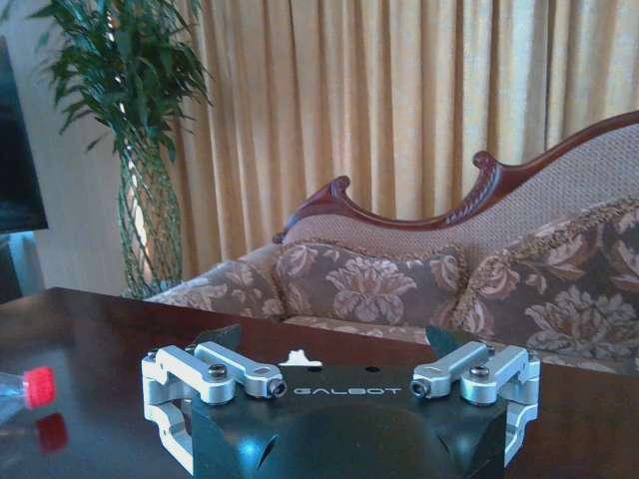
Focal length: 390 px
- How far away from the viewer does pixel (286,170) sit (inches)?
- ~94.5 inches
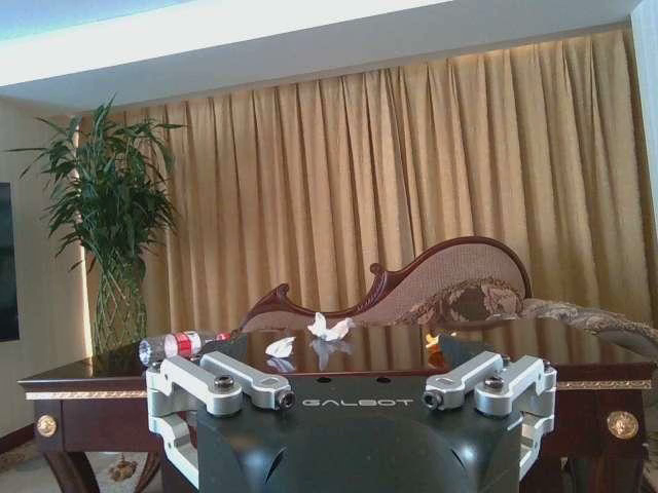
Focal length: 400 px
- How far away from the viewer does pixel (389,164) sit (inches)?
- ~111.5 inches
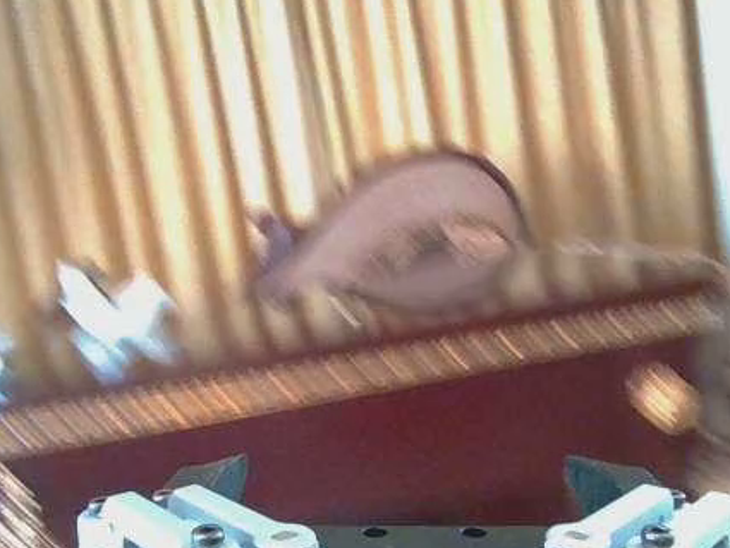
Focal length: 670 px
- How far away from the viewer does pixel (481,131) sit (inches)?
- ~106.6 inches
